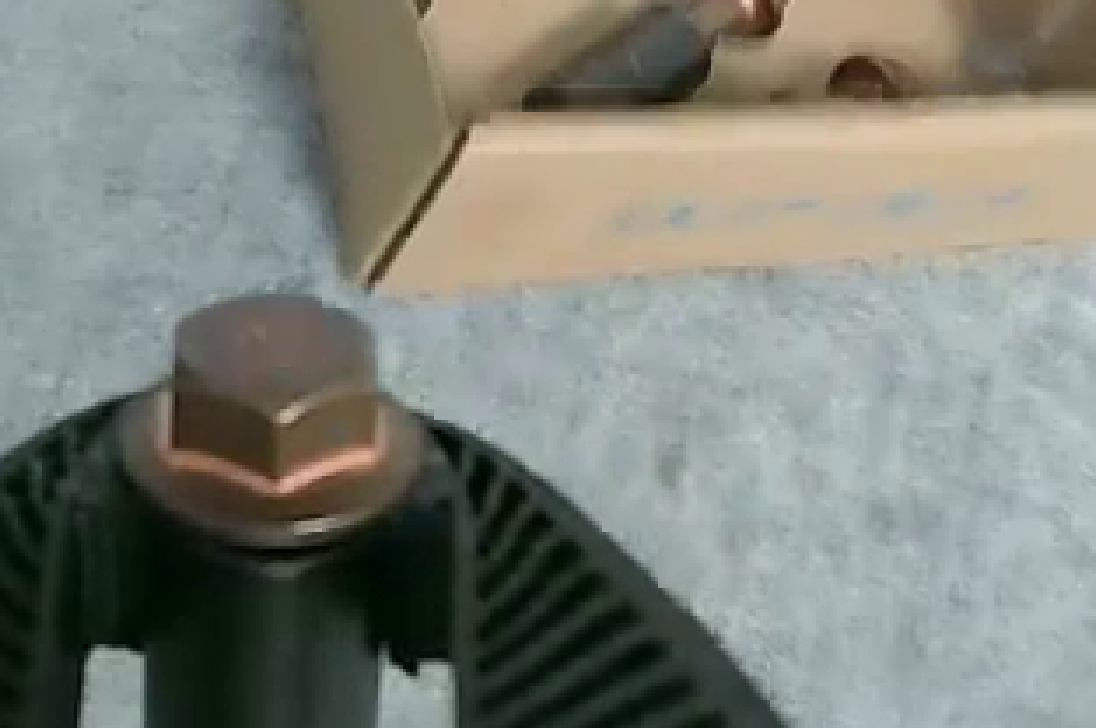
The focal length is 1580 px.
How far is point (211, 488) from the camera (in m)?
0.110
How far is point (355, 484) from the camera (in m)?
0.111
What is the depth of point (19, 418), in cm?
24.0
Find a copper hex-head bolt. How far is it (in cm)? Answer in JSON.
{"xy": [271, 439], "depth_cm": 10.8}
